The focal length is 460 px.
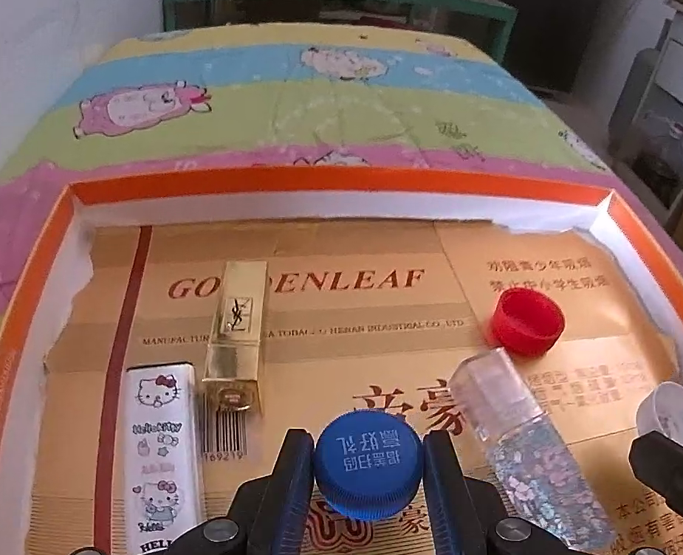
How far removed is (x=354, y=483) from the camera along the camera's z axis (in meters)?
0.10

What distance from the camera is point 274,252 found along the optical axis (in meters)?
0.21

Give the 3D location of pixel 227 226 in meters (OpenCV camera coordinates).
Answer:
(-0.056, -0.025, 0.218)

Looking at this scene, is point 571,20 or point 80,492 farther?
point 571,20

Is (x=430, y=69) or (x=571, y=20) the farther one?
(x=571, y=20)

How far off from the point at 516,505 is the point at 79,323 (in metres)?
0.18

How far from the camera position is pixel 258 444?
141 millimetres

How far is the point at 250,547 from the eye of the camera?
7.0 centimetres

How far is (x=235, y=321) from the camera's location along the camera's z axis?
0.508ft

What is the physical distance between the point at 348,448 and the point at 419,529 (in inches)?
1.70

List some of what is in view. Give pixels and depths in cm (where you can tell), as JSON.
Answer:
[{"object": "blue bottle cap", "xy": [369, 473], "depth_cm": 10.6}, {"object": "gold lipstick case", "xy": [235, 336], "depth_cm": 15.0}, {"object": "clear glitter-filled bottle", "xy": [534, 452]}, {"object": "red cap", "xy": [527, 322], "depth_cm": 18.4}, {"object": "white cartoon-cat box", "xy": [159, 463], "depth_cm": 12.1}, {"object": "orange-rimmed tray", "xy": [307, 180], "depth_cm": 21.3}]

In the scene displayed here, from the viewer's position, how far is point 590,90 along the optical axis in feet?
6.48

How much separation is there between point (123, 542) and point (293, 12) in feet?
5.72

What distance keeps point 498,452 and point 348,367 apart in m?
0.06

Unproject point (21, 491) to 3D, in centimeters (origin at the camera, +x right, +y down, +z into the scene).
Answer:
(-11.1, 6.8, 11.4)

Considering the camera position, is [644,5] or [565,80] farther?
[565,80]

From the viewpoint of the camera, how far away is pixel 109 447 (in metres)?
0.13

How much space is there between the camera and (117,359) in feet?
0.53
